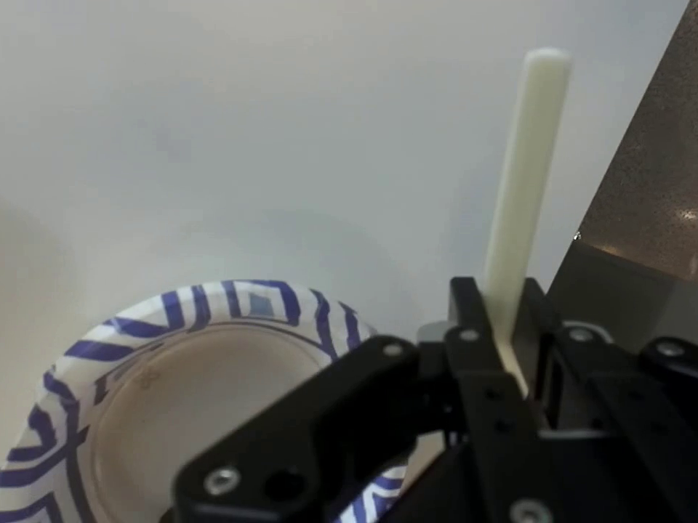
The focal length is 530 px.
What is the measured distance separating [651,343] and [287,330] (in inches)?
5.84

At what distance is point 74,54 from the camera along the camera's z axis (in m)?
0.190

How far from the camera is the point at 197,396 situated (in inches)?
8.98

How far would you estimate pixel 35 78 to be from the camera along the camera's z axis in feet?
0.612

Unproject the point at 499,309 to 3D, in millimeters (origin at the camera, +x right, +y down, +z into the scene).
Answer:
(45, 15, 157)

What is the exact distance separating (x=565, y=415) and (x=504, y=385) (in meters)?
0.031

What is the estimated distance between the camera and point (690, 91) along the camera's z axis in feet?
3.208

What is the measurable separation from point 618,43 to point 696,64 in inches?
35.32

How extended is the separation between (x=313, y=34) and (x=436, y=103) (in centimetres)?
6.6

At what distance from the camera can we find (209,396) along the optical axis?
23.0cm

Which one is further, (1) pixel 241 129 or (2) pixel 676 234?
(2) pixel 676 234

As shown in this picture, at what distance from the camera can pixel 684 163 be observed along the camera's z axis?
98.3 cm

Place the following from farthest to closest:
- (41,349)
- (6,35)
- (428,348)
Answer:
(41,349) > (6,35) > (428,348)

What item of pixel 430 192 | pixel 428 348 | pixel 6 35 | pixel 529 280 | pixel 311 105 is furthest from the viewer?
pixel 430 192

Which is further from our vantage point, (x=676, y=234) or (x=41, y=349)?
(x=676, y=234)

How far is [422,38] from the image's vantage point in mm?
241

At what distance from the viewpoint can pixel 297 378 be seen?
0.245 m

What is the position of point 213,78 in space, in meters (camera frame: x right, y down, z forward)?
(-0.051, -0.070, 0.209)

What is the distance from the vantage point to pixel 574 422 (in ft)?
0.357

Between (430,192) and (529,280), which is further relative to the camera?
(430,192)

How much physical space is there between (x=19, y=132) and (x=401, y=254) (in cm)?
15.7

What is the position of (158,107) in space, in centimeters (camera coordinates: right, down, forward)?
(-7.0, -5.7, 20.3)

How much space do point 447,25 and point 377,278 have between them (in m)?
0.122
